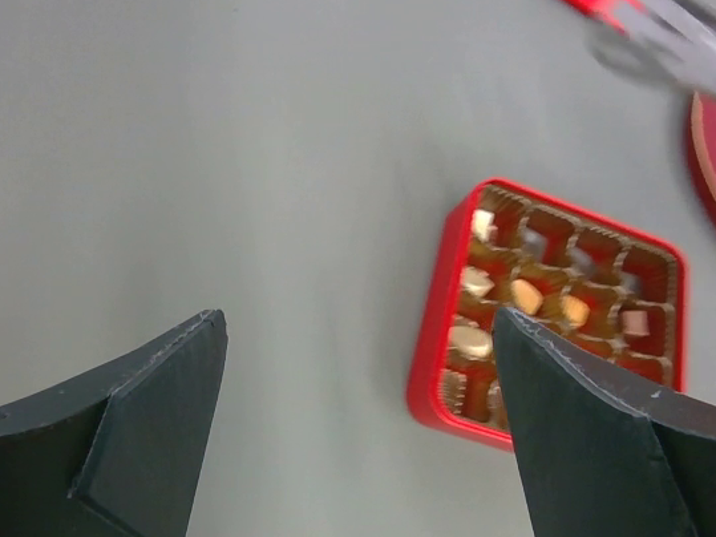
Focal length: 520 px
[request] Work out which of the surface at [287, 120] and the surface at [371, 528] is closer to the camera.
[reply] It looks like the surface at [371, 528] is nearer.
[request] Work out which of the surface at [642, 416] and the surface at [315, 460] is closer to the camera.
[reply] It looks like the surface at [642, 416] is nearer.
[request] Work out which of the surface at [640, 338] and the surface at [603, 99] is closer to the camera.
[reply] It looks like the surface at [640, 338] is nearer.
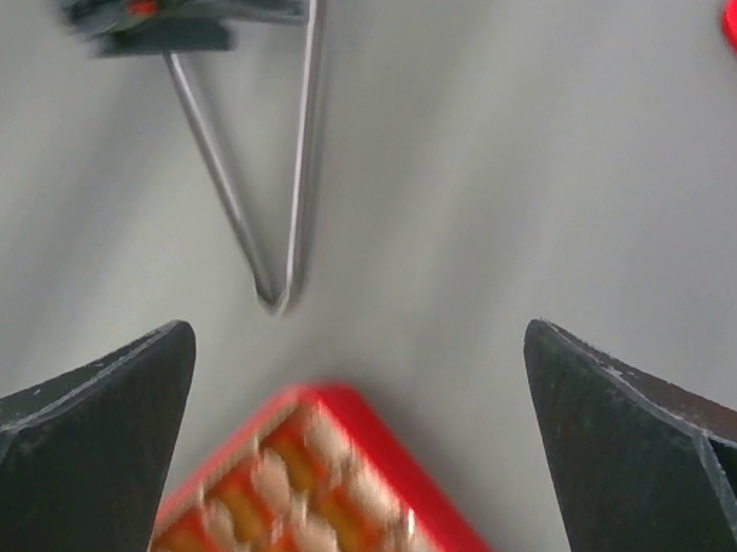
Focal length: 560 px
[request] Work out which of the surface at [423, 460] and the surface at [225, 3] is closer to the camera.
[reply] It looks like the surface at [225, 3] is nearer.
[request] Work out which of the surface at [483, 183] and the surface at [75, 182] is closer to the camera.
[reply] It looks like the surface at [483, 183] is nearer.
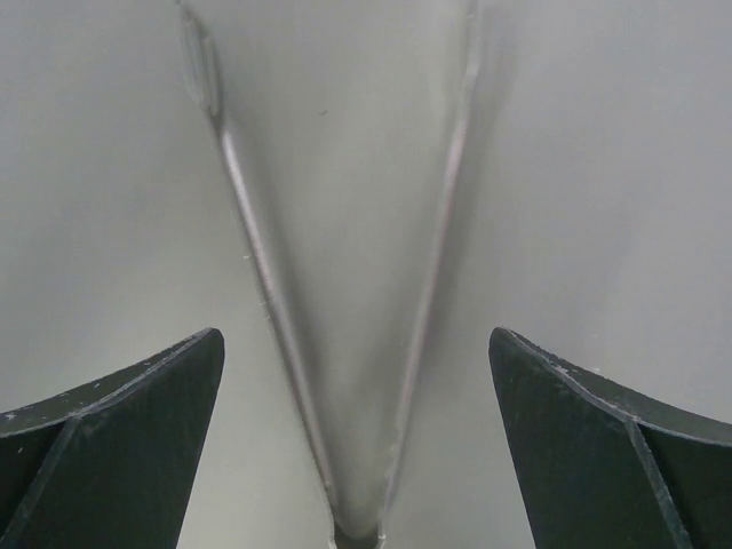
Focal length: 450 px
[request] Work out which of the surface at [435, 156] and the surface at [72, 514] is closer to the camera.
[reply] It looks like the surface at [72, 514] is nearer.
